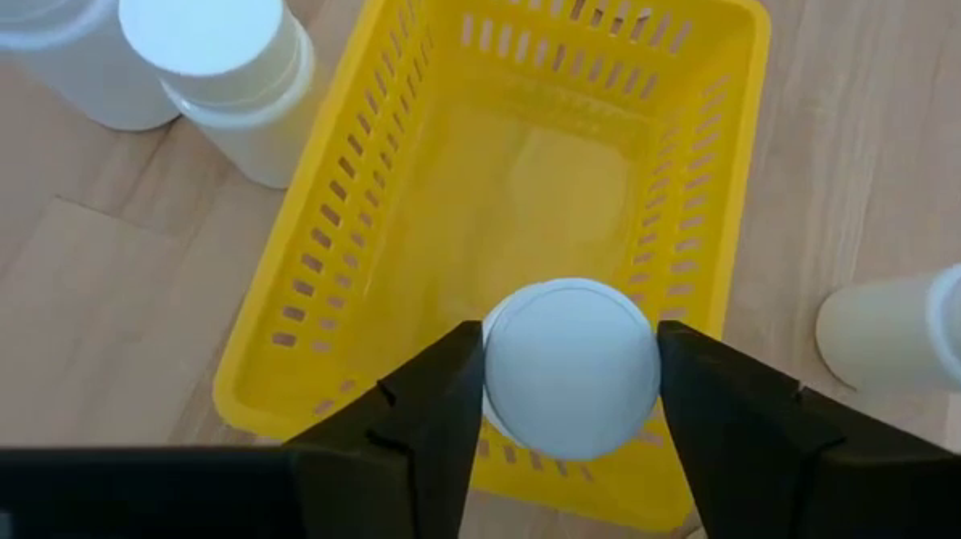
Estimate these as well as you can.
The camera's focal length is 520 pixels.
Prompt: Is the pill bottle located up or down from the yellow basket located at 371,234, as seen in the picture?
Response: down

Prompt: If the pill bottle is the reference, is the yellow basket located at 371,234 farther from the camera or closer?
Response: farther

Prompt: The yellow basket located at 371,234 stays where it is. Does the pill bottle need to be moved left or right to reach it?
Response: left

